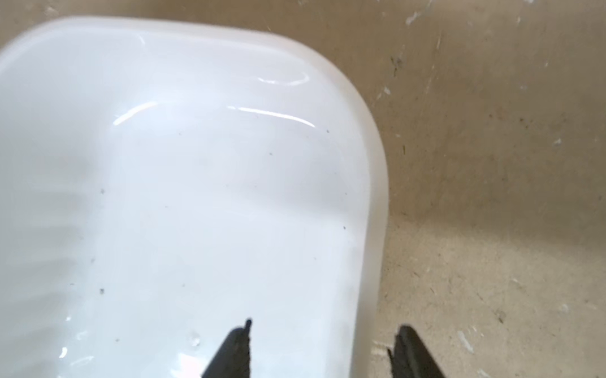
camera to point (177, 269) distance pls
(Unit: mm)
198 mm
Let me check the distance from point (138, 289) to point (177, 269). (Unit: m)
0.023 m
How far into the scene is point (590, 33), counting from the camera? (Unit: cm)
16.1 cm
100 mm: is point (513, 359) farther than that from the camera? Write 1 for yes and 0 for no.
1
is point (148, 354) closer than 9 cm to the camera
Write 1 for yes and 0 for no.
0
